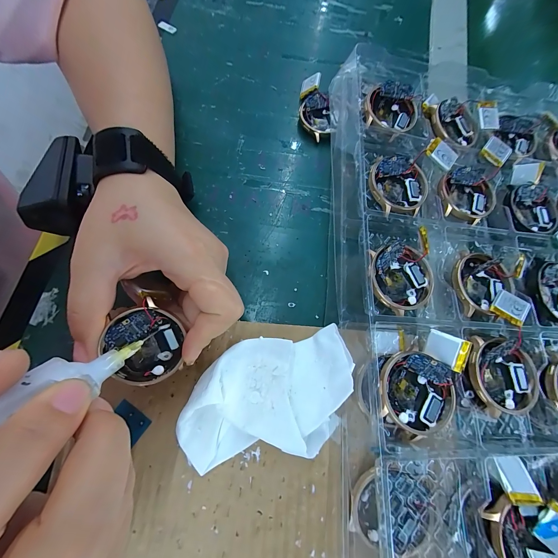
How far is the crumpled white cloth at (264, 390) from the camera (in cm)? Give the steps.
Edge pixels: (176, 421), (353, 389)
Physical span ≈ 11.1 cm
Span in the image = √((353 - 176)² + (421 - 389)²) = 180 px
Focal length ≈ 260 px
Distance = focal length · physical span / span in the image = 260 · 11.1 / 180 = 16.0 cm
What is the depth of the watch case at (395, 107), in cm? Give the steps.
Edge pixels: (391, 81), (391, 140)
Physical span ≈ 4.8 cm
Span in the image = 140 - 81 = 59 px
Distance = focal length · physical span / span in the image = 260 · 4.8 / 59 = 21.2 cm
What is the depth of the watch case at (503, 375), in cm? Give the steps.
Edge pixels: (504, 338), (504, 413)
Physical span ≈ 4.7 cm
Span in the image = 413 - 338 = 75 px
Distance = focal length · physical span / span in the image = 260 · 4.7 / 75 = 16.3 cm
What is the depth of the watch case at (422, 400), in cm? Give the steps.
Edge pixels: (415, 351), (415, 440)
Physical span ≈ 5.2 cm
Span in the image = 440 - 351 = 89 px
Distance = focal length · physical span / span in the image = 260 · 5.2 / 89 = 15.2 cm
